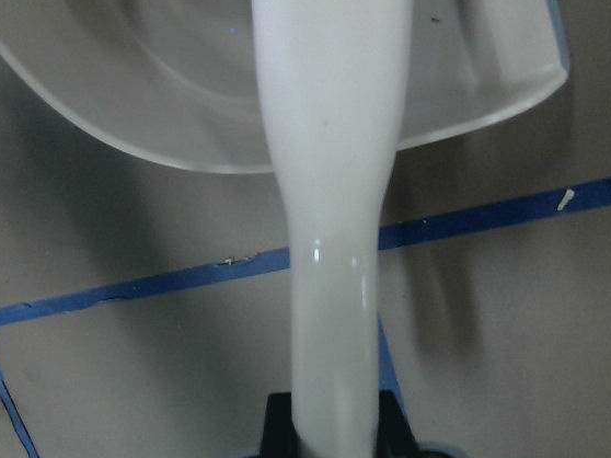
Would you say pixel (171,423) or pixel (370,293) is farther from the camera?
Pixel (171,423)
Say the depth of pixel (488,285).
20.1 cm
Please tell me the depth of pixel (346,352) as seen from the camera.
12.2 cm
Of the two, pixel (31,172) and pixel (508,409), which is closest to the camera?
Pixel (508,409)
